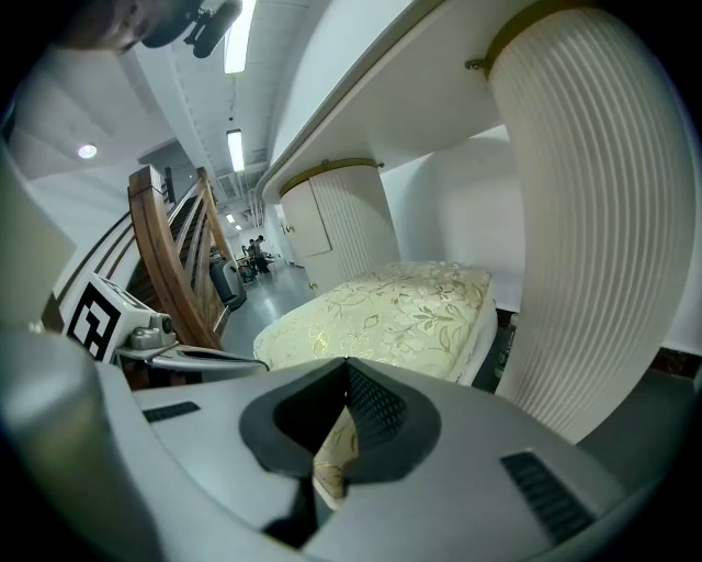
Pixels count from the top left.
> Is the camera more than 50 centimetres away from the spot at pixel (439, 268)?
No
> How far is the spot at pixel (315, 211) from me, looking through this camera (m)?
Roughly 0.51 metres
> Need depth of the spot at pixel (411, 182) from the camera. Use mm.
Roughly 746 millimetres
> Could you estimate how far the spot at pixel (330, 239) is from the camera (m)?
Roughly 0.55 metres
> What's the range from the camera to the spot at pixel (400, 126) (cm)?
Roughly 28 centimetres
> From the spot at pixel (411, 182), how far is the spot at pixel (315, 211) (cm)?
Roughly 55 centimetres
